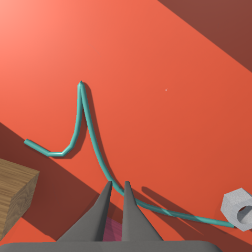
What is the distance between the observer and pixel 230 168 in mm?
171

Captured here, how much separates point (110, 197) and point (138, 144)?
63 millimetres

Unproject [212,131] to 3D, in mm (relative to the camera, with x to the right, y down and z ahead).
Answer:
(82, 5, 163)

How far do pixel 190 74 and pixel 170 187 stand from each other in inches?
4.36

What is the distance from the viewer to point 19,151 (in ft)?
0.57

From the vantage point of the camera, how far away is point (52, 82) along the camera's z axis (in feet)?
0.52

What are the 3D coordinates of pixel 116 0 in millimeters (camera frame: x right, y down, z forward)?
(-7, -101, 142)

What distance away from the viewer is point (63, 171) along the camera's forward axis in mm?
177

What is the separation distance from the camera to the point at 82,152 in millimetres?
172

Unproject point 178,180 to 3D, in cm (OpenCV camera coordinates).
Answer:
(5.3, 5.5, 17.5)

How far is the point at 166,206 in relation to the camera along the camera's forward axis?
0.18 meters

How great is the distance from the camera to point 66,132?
16.8 cm

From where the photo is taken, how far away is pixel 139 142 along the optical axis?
168 mm

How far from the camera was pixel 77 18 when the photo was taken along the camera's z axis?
0.15 m
